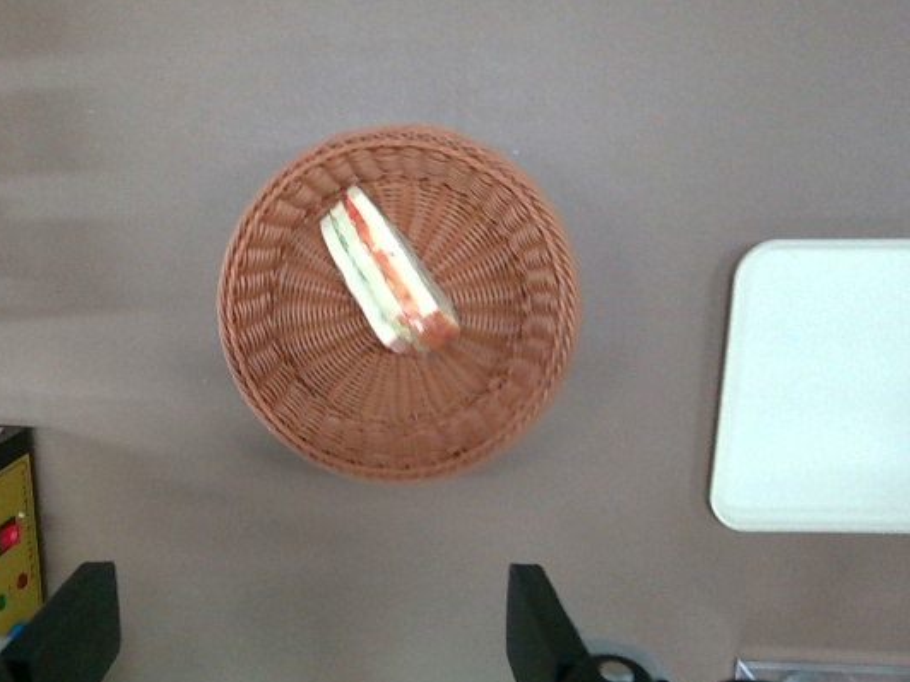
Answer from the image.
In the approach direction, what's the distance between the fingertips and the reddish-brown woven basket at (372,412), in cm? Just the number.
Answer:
43.3
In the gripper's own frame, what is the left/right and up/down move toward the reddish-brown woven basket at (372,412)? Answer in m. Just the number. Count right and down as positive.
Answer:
[+0.019, +0.067]
